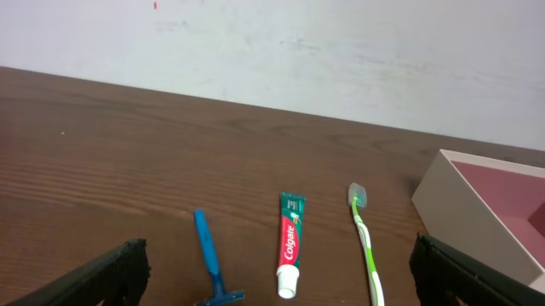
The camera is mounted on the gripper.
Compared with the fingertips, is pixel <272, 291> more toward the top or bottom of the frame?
bottom
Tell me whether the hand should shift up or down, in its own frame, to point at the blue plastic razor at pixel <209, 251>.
down
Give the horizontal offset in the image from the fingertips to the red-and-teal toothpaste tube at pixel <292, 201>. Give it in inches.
right by 0.9 in
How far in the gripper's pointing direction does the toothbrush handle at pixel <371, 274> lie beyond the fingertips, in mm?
127 mm
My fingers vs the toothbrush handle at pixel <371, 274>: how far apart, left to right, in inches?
right by 3.9 in
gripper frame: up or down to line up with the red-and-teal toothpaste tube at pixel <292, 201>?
down
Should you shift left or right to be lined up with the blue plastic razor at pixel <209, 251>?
left
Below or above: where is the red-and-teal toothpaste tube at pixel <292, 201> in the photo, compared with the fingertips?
above
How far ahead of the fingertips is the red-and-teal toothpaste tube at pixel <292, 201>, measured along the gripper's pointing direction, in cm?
22.0 cm
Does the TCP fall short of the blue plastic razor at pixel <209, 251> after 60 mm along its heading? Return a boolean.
true
